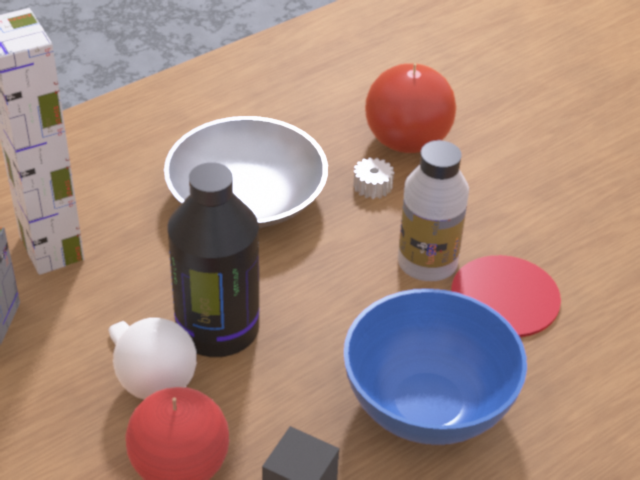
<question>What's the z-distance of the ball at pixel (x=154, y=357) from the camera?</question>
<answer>That's 0.829 m.</answer>
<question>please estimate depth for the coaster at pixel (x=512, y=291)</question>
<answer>Its depth is about 0.951 m.</answer>
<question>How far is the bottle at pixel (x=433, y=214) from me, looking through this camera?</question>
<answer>0.912 m or so.</answer>
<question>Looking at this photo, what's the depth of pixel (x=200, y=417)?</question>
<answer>I'd say 0.783 m.</answer>
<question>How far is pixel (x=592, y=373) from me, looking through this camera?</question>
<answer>It's roughly 0.898 m from the lens.</answer>
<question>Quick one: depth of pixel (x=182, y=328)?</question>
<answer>The depth is 0.857 m.</answer>
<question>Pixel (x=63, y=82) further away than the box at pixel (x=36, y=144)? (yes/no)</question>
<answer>Yes.</answer>
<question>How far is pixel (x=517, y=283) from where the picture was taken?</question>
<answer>It's about 0.957 m away.</answer>
